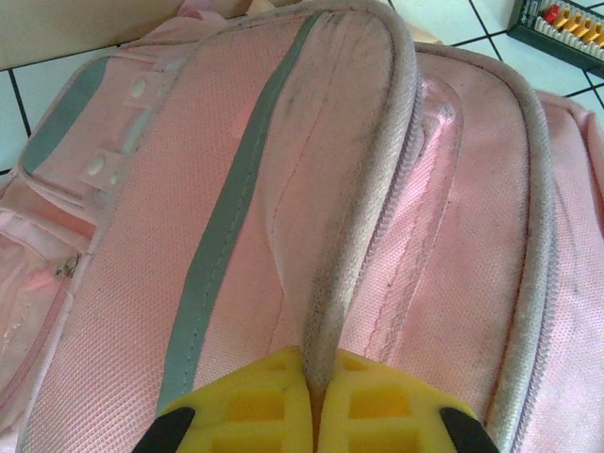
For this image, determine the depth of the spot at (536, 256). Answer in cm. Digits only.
9.8
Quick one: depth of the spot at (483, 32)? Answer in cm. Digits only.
43.5
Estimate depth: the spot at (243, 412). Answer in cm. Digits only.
6.6
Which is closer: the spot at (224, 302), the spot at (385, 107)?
spot at (385, 107)
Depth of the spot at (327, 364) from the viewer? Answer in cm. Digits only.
7.7
